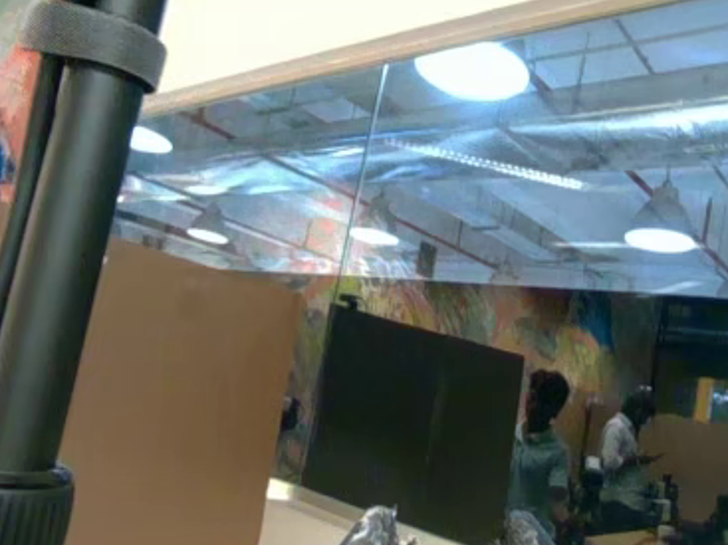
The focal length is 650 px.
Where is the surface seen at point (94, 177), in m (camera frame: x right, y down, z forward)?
(-0.071, -0.025, 0.184)

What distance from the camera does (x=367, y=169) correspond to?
252.4 centimetres

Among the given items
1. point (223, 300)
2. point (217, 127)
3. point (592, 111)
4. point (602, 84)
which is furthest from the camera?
point (217, 127)

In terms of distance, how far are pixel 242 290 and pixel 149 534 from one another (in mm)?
448

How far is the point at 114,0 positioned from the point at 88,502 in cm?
102.6

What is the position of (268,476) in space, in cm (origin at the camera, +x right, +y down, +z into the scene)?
(-18.5, 40.6, 129.6)

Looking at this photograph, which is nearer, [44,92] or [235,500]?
[44,92]

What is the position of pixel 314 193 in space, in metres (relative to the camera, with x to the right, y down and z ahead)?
(-0.203, -0.339, 2.854)

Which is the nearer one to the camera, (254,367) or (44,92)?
(44,92)

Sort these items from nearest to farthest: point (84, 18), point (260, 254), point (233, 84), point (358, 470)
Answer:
point (84, 18), point (358, 470), point (233, 84), point (260, 254)

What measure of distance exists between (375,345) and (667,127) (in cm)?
104.4

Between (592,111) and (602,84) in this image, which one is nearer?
(602,84)

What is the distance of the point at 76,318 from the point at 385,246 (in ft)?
8.271

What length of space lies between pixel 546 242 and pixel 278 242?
1.210 metres

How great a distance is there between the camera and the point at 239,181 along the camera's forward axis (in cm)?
295.7

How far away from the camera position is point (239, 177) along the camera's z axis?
2956 millimetres

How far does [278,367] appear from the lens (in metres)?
1.307

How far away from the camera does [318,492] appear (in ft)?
4.359

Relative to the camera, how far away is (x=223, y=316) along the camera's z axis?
3.991 ft

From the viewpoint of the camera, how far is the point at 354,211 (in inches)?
107.36

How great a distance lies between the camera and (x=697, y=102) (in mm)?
1625

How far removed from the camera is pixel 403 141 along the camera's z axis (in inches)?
91.99

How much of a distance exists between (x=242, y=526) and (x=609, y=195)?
1603 mm
